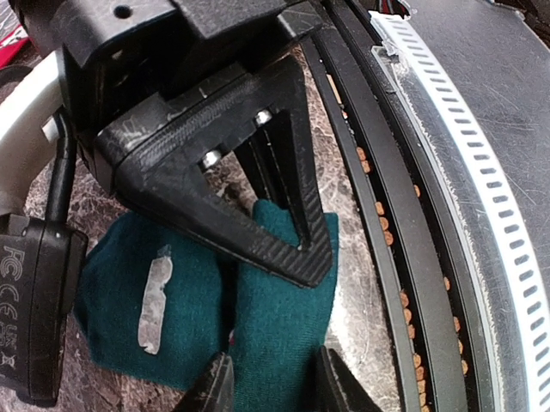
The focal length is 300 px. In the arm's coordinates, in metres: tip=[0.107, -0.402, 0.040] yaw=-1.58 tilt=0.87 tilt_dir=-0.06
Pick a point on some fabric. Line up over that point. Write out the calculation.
Fabric: at (218, 296)
Where the gripper would land: (273, 360)
Gap right in the image ~ -0.021 m
Gap up in the image ~ 0.026 m
Image right, in the arm's axes = (cos(yaw), sin(yaw)) = (cos(-1.58), sin(-1.58)) = (-0.009, -1.000)
Image up, in the arm's axes = (-sin(yaw), cos(yaw)) = (1.000, -0.009)
Move = gap right * image right + gap up * image up = -0.021 * (-0.009, -1.000) + 0.026 * (1.000, -0.009) = (0.026, 0.021) m
Target = tip + move = (0.107, -0.402) + (0.026, 0.021) = (0.133, -0.381) m
Length of the move = sqrt(0.026**2 + 0.021**2) = 0.033 m
Lined up already (within 0.02 m)? 0.033 >= 0.02, so no
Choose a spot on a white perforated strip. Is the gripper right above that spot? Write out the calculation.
White perforated strip: at (404, 42)
Where the gripper would land: (273, 360)
Gap right in the image ~ 0.126 m
Gap up in the image ~ 0.237 m
Image right, in the arm's axes = (cos(yaw), sin(yaw)) = (cos(-1.58), sin(-1.58)) = (-0.009, -1.000)
Image up, in the arm's axes = (-sin(yaw), cos(yaw)) = (1.000, -0.009)
Move = gap right * image right + gap up * image up = 0.126 * (-0.009, -1.000) + 0.237 * (1.000, -0.009) = (0.236, -0.128) m
Target = tip + move = (0.107, -0.402) + (0.236, -0.128) = (0.343, -0.530) m
Length of the move = sqrt(0.236**2 + (-0.128)**2) = 0.268 m
Lined up (within 0.02 m)? 0.268 >= 0.02, so no
